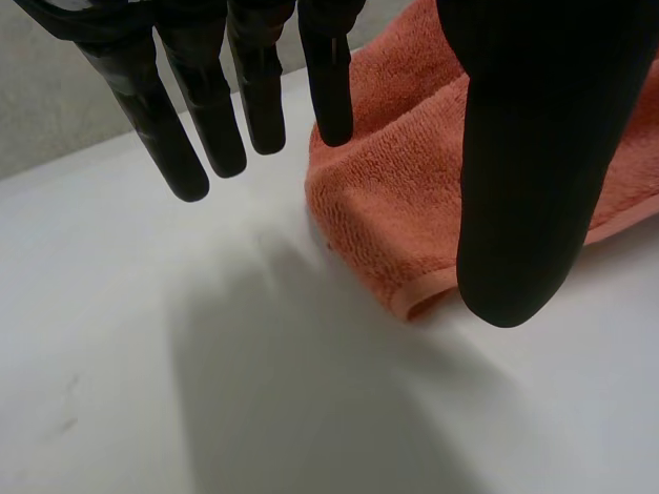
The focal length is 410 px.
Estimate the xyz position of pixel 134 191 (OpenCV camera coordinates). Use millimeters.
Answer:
(-173, -49, 364)

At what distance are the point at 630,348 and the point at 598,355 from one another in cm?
1.4

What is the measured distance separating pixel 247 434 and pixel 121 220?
0.214 m

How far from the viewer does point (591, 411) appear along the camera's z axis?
152mm

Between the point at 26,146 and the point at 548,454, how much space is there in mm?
732

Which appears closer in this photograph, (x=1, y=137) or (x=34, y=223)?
(x=34, y=223)

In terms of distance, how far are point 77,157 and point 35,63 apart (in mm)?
136

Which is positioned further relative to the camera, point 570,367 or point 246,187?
point 246,187

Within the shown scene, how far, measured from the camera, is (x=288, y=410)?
0.168 meters

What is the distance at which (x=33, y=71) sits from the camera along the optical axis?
57.4 centimetres

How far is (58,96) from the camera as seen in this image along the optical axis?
0.596 meters

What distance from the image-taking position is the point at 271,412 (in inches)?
6.64

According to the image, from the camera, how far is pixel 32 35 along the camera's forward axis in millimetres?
558

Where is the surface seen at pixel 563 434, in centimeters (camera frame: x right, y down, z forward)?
(8.5, 6.8, 14.7)

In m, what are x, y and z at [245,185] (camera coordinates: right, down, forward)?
(-0.062, -0.045, 0.306)

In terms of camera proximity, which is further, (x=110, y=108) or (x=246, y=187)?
(x=110, y=108)

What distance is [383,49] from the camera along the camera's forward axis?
0.782 ft

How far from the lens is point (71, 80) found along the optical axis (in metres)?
0.595

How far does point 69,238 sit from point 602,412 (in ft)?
1.135

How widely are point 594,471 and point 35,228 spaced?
0.418 metres

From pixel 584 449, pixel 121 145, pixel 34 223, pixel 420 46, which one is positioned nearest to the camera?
pixel 584 449

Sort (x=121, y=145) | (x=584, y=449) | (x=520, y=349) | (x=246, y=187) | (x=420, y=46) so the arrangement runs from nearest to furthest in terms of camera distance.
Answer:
(x=584, y=449) < (x=520, y=349) < (x=420, y=46) < (x=246, y=187) < (x=121, y=145)

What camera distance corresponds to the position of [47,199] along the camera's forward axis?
42.5cm
